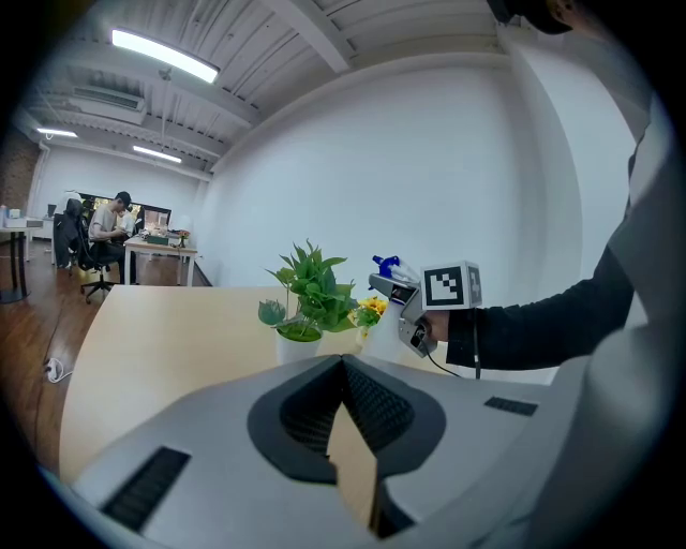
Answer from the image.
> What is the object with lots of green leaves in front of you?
It is a leafy potted plant in a white pot.
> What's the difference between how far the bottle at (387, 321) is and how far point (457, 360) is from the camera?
0.10 m
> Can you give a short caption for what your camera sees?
A person's arm reaches over a light wooden table with a handheld gripper in a bright office, while someone sits working in the background.
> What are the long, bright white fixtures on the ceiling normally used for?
They are normally used to light up the room.
